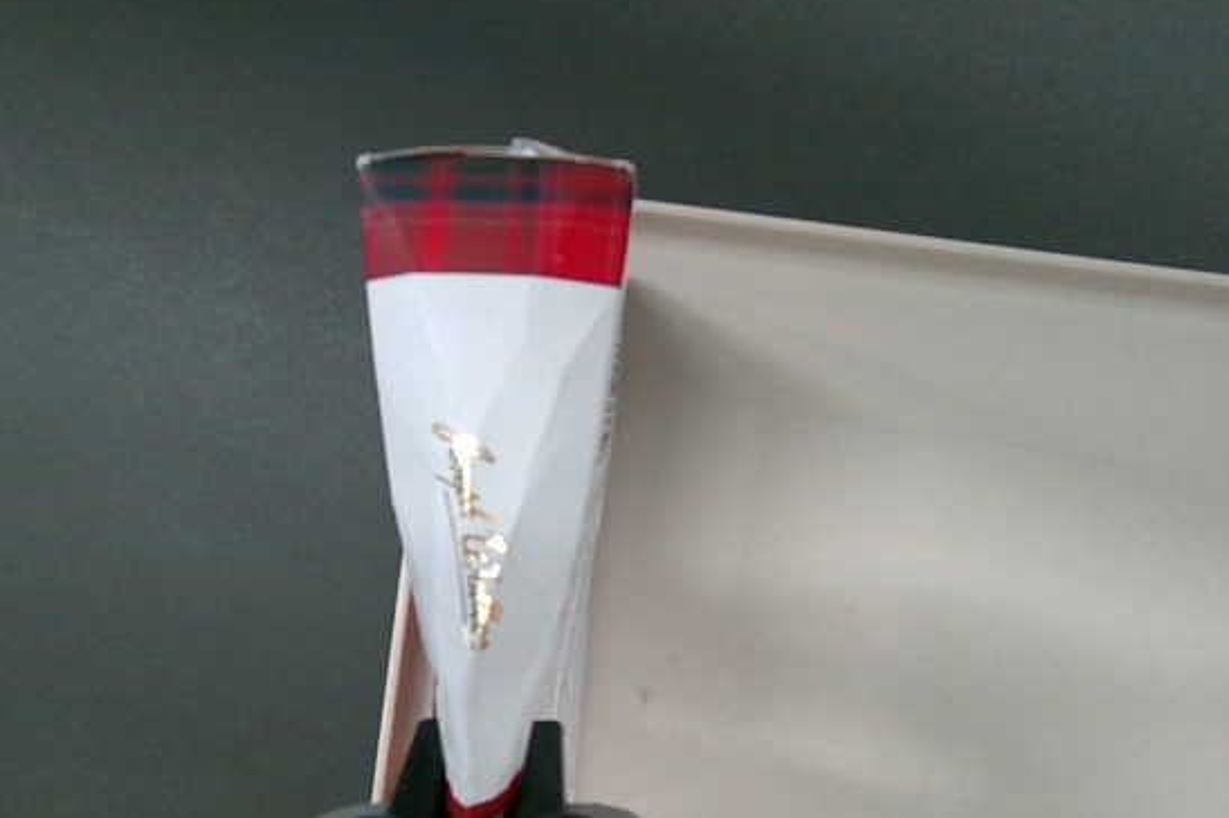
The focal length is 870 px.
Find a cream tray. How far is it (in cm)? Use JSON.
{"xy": [944, 562], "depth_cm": 23.3}
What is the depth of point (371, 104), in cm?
24.1
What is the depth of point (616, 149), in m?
0.237
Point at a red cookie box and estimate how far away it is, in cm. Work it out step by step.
Pixel: (497, 473)
Opposite edges: (494, 148), (527, 742)
Size in the image = √((527 - 494)² + (742 - 148)²) = 595 px
True size ≈ 8.5 cm
Depth = focal length × true size / size in the image = 870 × 8.5 / 595 = 12.4 cm
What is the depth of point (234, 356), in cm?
24.5
